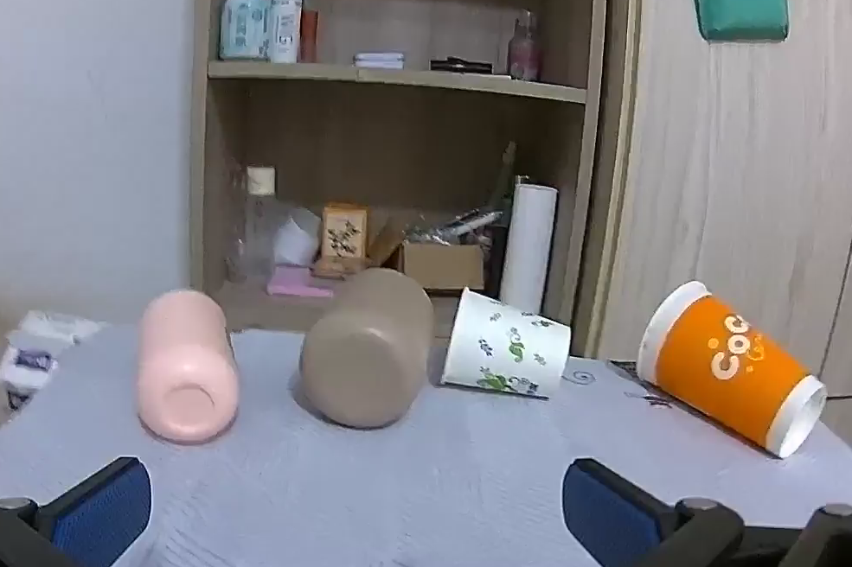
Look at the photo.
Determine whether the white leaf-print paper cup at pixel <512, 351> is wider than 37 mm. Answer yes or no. Yes
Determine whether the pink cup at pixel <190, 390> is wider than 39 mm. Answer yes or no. Yes
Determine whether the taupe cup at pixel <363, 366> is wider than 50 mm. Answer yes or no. Yes
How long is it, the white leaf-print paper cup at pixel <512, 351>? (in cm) 8.1 cm
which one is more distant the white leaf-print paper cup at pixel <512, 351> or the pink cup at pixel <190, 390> The white leaf-print paper cup
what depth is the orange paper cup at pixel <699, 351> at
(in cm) 41.0 cm
